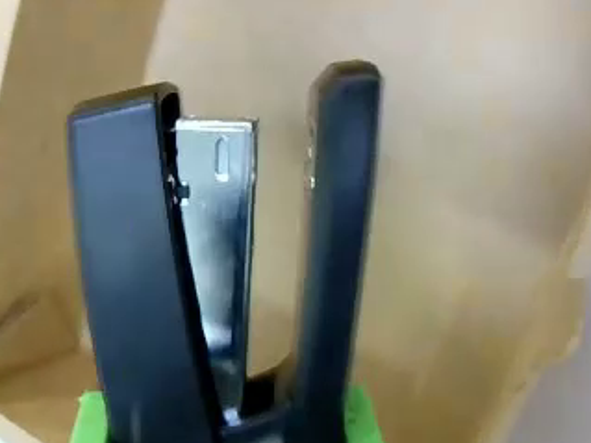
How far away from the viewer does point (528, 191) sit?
0.784 feet

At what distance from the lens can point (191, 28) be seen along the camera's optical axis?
10.65 inches

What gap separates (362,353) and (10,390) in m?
0.14

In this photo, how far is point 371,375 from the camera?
0.27 meters

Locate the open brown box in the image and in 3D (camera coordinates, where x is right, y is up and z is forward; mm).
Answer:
(427, 84), at (50, 51, 247)

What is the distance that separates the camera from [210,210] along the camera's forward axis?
0.11 m

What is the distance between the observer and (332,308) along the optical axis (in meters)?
0.11

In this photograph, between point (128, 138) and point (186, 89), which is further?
point (186, 89)

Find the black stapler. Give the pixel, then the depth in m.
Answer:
[223,323], 0.117 m

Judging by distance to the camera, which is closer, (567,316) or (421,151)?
(567,316)

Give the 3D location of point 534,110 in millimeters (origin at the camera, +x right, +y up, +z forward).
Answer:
(87, 40, 235)

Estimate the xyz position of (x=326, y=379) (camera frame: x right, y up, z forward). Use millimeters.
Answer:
(6, -27, 115)

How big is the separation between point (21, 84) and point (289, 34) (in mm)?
104

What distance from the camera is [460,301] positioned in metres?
0.25

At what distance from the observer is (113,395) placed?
0.376 ft

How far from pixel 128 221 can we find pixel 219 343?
2.8 cm

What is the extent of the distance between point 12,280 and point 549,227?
0.673ft

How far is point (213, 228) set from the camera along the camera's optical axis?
11.3 centimetres

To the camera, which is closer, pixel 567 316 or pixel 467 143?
pixel 567 316
